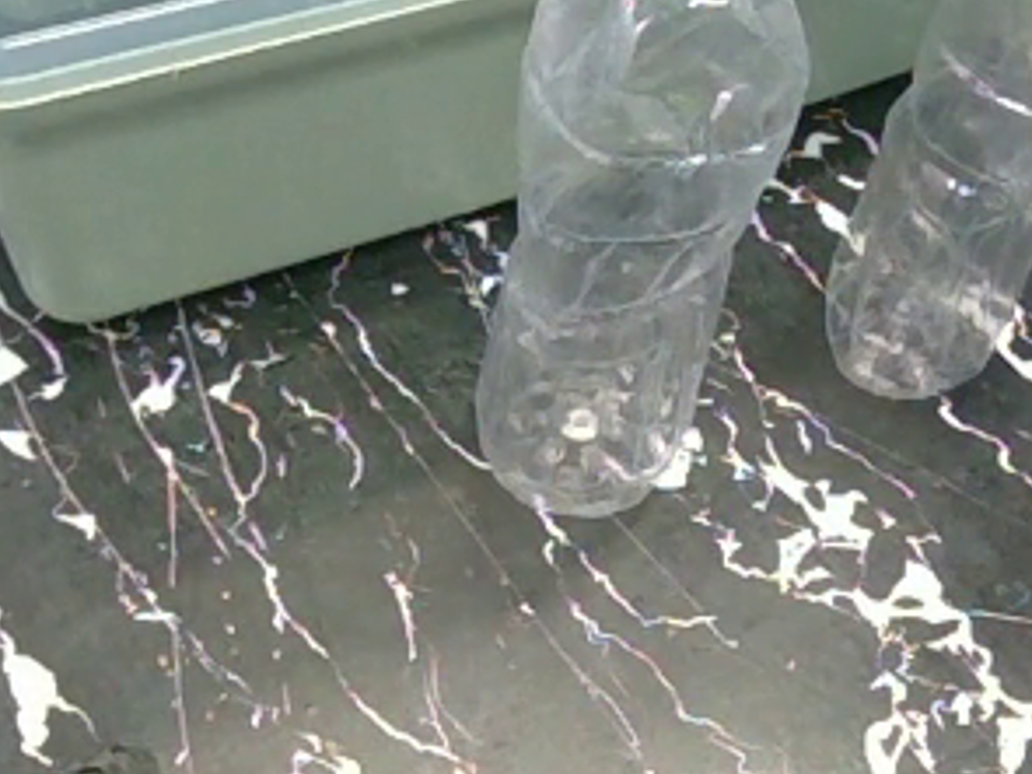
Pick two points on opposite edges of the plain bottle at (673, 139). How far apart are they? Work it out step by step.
Real size ≈ 5.7 cm
Edges: (522, 89), (771, 172)
Size in the image = √((771 − 522)² + (172 − 89)²) = 262 px
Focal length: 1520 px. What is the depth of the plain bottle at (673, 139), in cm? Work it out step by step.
Distance from the camera = focal length × real size / size in the image = 1520 × 5.7 / 262 = 33.1 cm
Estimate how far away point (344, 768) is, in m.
0.398
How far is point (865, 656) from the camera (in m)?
0.438
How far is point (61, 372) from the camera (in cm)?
44.3
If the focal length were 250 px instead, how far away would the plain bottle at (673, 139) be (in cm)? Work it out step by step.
Distance from the camera = focal length × real size / size in the image = 250 × 5.7 / 262 = 5.4 cm
